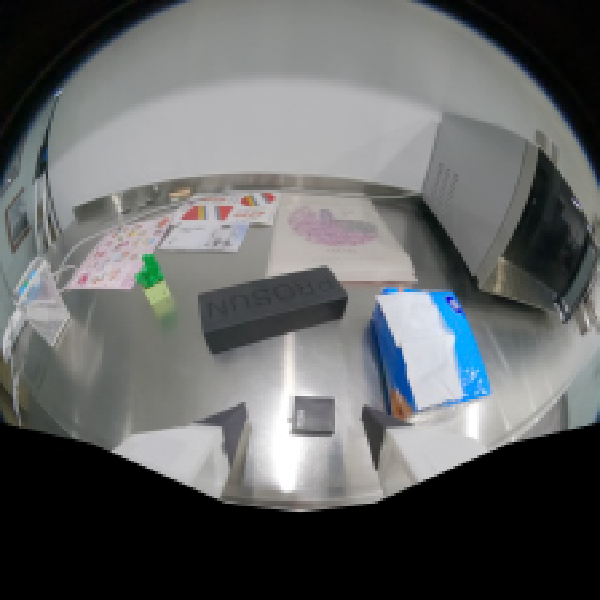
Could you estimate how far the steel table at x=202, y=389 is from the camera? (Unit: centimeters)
20 centimeters
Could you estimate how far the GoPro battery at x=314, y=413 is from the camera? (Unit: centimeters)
18 centimeters
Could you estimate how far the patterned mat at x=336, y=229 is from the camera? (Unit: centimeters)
40 centimeters
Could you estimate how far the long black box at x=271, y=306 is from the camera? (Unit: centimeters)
23 centimeters
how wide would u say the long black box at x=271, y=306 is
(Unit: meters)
0.06 meters
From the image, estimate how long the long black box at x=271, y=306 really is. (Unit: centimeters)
15 centimeters
